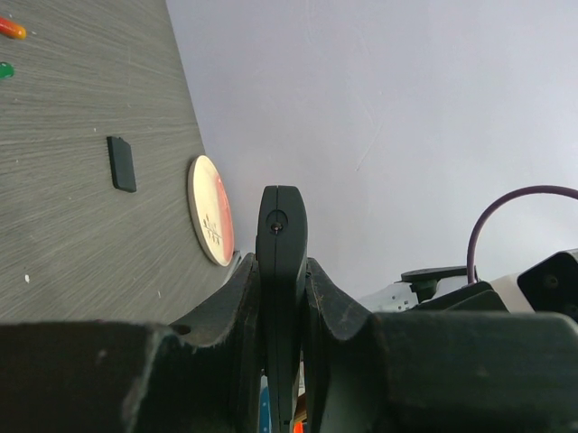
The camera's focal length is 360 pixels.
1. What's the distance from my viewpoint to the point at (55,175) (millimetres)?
284
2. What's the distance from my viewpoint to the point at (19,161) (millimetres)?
251
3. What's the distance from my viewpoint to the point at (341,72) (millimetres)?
719
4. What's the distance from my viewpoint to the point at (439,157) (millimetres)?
760
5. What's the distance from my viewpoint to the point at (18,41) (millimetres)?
273
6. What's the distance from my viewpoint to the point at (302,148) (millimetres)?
759
